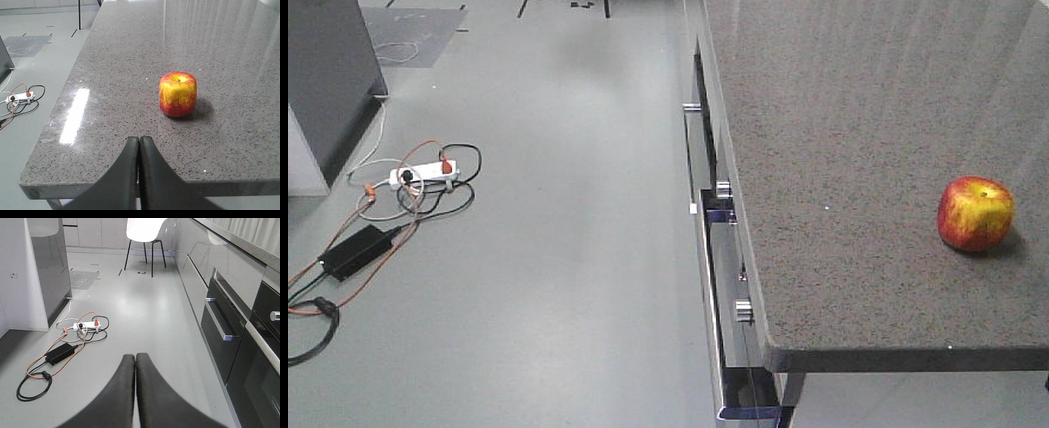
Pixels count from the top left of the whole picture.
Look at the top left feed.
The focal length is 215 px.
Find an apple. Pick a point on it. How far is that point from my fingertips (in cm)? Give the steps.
Where the fingertips would meet: pixel (139, 152), depth ≈ 12.0 cm
Apple: pixel (177, 94), depth ≈ 34.0 cm
Ahead = object depth - fingertip depth = 34.0 - 12.0 = 22.0 cm
Right of the fingertips ≈ 6.1 cm
Down from the fingertips ≈ -3.7 cm
Distance = √(ahead² + right² + down²) = √(22.0² + 6.1² + (-3.7)²) = 23.1 cm
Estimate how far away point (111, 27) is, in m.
0.749
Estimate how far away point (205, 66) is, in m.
0.511
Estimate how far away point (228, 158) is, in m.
0.308
